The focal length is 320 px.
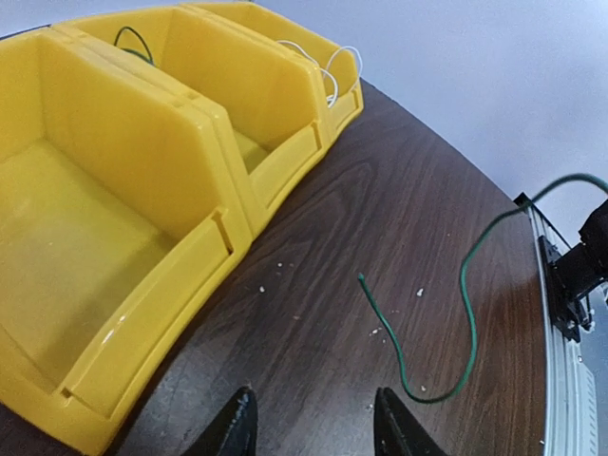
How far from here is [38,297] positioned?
0.366 feet

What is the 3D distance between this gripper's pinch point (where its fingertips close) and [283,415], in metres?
0.057

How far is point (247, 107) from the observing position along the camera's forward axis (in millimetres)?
235

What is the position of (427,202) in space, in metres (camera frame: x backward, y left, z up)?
(-0.322, -0.122, 0.037)

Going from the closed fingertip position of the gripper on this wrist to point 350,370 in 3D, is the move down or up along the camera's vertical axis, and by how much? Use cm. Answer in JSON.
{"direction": "down", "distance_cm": 2.1}

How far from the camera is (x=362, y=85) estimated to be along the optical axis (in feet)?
1.574

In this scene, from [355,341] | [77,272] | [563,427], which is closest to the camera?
[77,272]

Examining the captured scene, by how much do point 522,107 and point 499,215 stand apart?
224 mm

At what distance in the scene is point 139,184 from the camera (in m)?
0.150

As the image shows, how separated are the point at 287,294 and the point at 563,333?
363mm

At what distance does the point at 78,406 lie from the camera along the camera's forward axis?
0.069m

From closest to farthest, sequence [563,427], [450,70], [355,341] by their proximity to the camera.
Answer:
[355,341] < [563,427] < [450,70]

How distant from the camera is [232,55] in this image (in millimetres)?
211

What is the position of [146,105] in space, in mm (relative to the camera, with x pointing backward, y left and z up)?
(-118, 72, 57)

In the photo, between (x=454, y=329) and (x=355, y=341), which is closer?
(x=355, y=341)

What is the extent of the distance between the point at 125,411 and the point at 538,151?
0.656m

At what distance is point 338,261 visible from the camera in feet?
0.707

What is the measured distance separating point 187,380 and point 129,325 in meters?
0.050

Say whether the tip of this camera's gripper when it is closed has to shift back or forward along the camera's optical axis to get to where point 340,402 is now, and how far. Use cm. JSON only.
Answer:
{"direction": "forward", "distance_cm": 6.0}

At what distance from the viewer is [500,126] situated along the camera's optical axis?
19.15 inches

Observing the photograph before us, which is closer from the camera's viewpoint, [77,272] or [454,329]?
[77,272]

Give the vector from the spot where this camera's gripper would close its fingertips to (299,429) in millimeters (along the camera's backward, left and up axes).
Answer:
(-43, 7, -40)

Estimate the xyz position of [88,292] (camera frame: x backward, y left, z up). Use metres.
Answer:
(-0.127, 0.108, -0.026)

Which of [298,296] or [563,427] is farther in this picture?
[563,427]

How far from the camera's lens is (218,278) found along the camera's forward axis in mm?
133

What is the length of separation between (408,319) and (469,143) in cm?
45.5

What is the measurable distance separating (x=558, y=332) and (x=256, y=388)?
1.205ft
